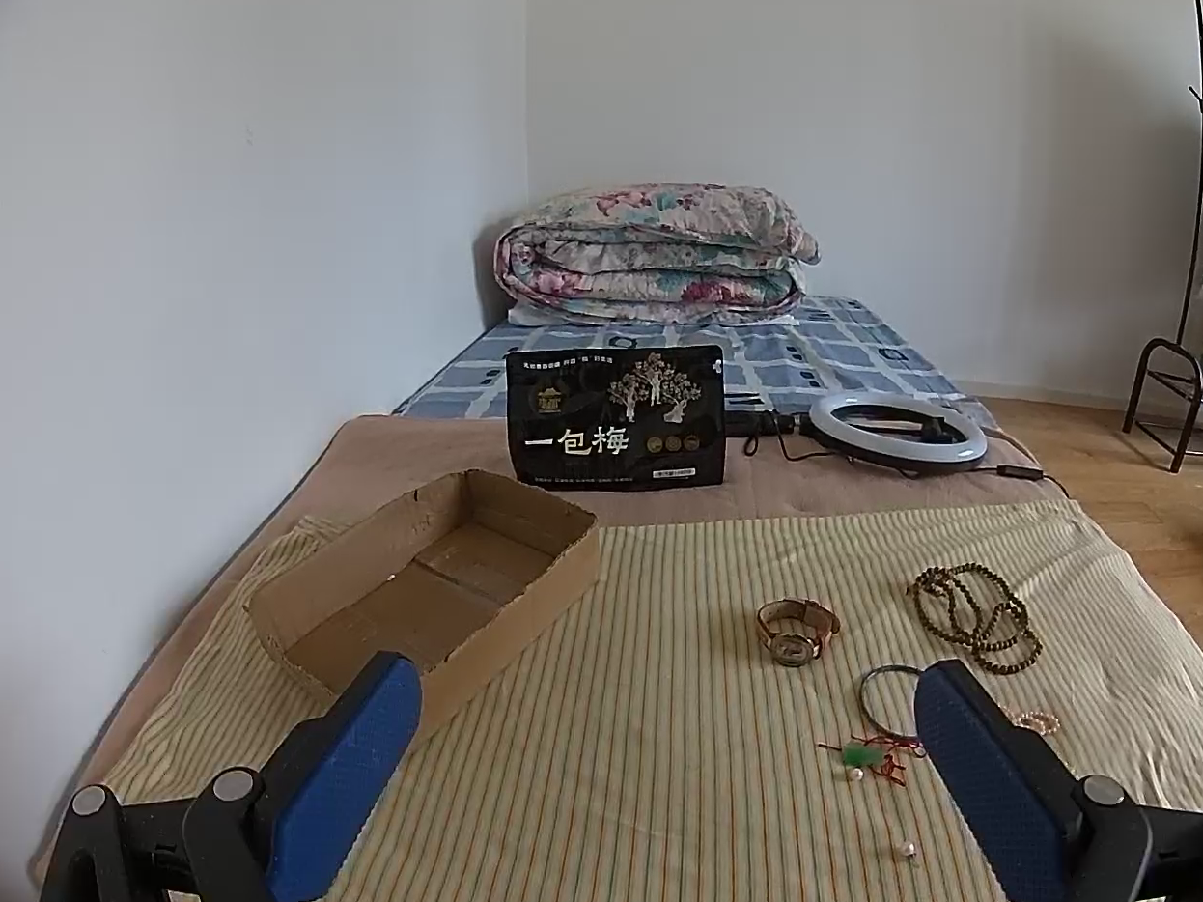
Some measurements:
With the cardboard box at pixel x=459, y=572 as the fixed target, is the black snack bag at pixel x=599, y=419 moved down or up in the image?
down

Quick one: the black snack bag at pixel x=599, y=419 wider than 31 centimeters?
no

